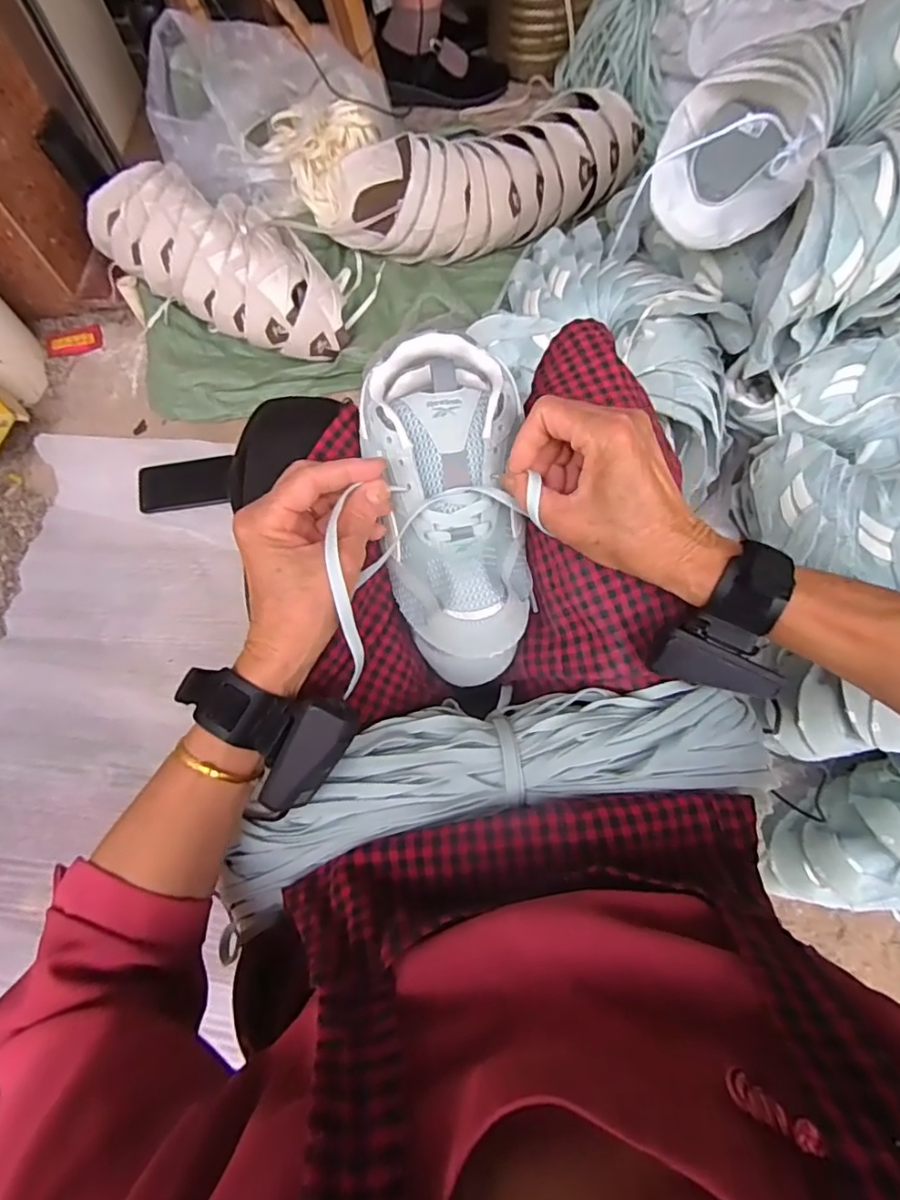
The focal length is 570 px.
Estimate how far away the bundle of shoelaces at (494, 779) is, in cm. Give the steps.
Opposite edges: (225, 856), (756, 716)
Actual size ≈ 35.1 cm
Size in pixels = sqrt((756 - 225)^2 + (856 - 716)^2) = 549 px
Depth = focal length * actual size / size in pixels = 570 * 35.1 / 549 = 36.4 cm
